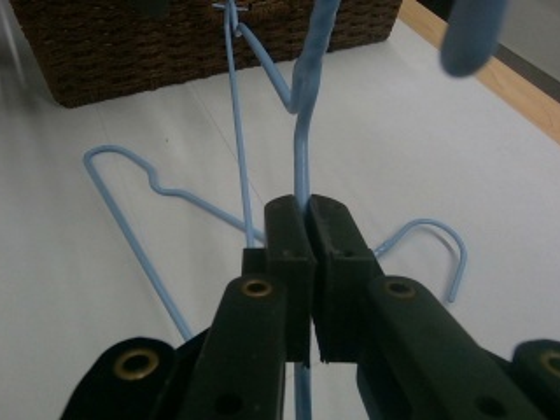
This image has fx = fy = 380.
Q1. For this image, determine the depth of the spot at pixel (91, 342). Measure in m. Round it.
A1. 0.22

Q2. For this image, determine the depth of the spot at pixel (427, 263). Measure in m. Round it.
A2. 0.28

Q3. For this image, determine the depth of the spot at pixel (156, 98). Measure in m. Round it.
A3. 0.35

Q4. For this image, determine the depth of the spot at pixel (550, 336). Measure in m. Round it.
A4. 0.26

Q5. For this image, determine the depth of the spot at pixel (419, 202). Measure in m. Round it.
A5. 0.31

